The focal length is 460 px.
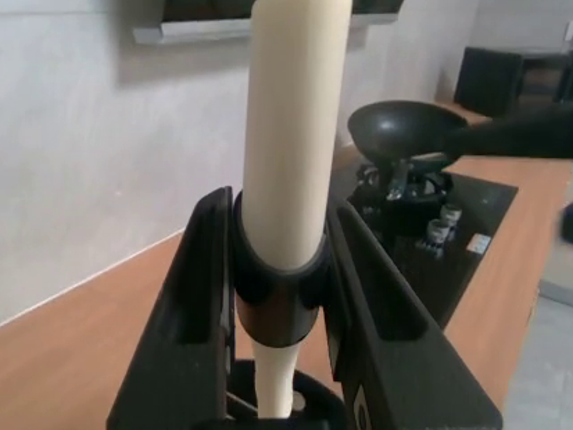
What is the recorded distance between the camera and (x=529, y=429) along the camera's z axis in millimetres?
1478

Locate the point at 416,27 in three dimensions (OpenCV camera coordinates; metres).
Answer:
(0.399, -0.578, 1.437)

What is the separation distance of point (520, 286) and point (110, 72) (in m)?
0.707

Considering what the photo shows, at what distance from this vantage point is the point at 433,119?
1136 mm

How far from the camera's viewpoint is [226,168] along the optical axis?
954 millimetres

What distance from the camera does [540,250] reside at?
85.3cm

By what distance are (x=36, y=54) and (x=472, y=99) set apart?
1584 millimetres

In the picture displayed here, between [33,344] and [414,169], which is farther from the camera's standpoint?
[414,169]

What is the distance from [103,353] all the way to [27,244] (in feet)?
0.615

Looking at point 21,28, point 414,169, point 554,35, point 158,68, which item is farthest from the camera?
point 554,35

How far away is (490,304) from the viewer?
2.296 ft

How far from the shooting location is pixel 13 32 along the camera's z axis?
0.487 metres

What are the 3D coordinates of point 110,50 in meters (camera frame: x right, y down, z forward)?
(-0.244, -0.229, 0.607)

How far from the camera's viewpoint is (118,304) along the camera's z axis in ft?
2.085

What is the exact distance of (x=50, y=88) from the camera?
54.6 centimetres

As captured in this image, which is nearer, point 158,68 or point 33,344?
point 33,344

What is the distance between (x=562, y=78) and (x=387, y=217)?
1.151 metres

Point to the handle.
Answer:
[290,125]
